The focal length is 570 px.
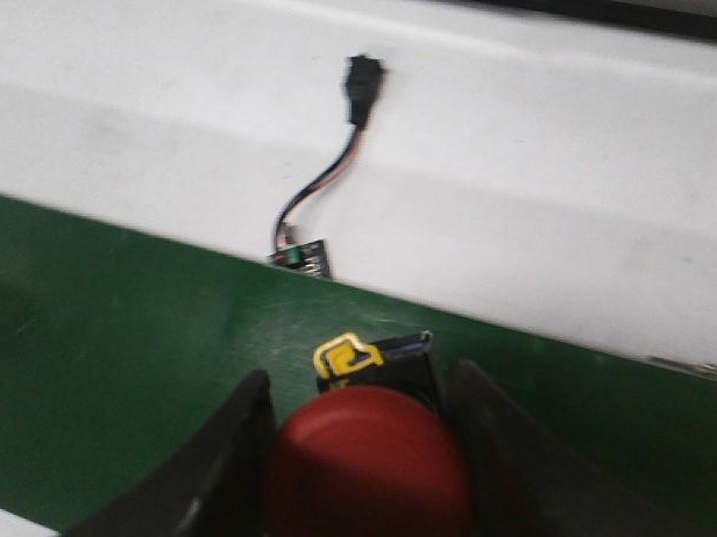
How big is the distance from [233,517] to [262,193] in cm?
26.8

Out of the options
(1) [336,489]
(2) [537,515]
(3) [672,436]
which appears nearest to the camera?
(2) [537,515]

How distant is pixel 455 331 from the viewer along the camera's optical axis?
23.5 centimetres

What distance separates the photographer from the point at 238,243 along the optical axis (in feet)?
1.079

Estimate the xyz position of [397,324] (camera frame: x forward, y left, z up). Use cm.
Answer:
(24.1, -1.7, -2.4)

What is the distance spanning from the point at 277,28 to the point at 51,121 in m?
0.160

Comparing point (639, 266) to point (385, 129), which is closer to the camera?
point (639, 266)

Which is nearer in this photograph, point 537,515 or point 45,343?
point 537,515

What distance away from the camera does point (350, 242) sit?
0.317 meters

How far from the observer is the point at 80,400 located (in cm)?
27.4

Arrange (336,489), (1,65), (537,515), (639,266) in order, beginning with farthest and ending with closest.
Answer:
1. (1,65)
2. (639,266)
3. (336,489)
4. (537,515)

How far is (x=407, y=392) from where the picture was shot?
0.108 meters

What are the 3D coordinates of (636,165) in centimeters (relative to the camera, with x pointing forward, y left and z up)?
(29.3, -14.3, 5.3)

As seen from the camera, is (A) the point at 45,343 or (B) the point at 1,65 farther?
(B) the point at 1,65

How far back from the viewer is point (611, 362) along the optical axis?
0.732ft

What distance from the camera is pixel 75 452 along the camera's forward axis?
27.2cm

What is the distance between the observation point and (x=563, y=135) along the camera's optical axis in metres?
0.303

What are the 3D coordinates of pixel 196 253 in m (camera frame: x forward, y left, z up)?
(0.267, 0.076, 0.007)

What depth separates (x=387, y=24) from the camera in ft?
1.089

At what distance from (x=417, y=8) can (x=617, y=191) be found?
153mm

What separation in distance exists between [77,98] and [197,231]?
0.130 m

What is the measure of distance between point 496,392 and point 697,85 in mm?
269

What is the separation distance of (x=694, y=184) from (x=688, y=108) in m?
0.040
